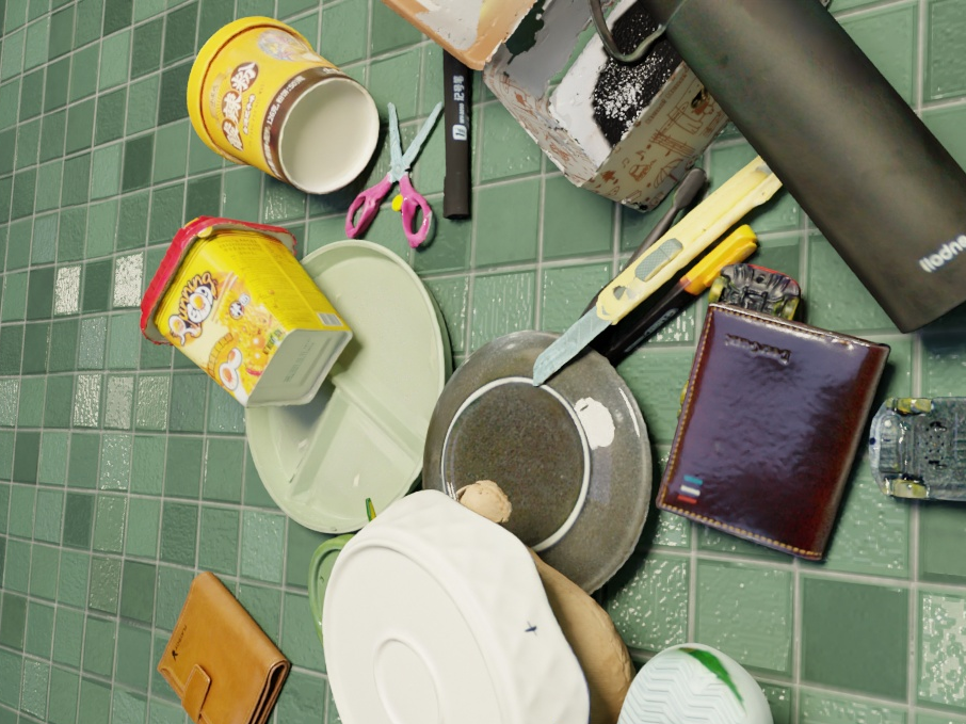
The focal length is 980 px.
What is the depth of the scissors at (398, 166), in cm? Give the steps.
Edges: (435, 105), (422, 245)
Physical size parallel to the image plane ~ 11.0 cm
Size in pixels = sqrt((435 - 422)**2 + (245 - 105)**2) = 141 px
Depth = focal length * physical size / size in pixels = 980 * 11.0 / 141 = 76.5 cm
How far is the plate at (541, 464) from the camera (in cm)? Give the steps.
Edges: (444, 387), (648, 517)
Physical size parallel to the image plane ~ 15.4 cm
Size in pixels = sqrt((648 - 444)**2 + (517 - 387)**2) = 242 px
Depth = focal length * physical size / size in pixels = 980 * 15.4 / 242 = 62.4 cm
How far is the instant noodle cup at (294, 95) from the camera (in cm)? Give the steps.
Edges: (203, 45), (358, 176)
Physical size parallel to the image plane ~ 16.0 cm
Size in pixels = sqrt((358 - 203)**2 + (176 - 45)**2) = 203 px
Depth = focal length * physical size / size in pixels = 980 * 16.0 / 203 = 77.2 cm
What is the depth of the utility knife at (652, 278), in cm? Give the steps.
Edges: (531, 370), (773, 173)
Physical size parallel to the image plane ~ 18.6 cm
Size in pixels = sqrt((773 - 531)**2 + (370 - 173)**2) = 312 px
Depth = focal length * physical size / size in pixels = 980 * 18.6 / 312 = 58.4 cm
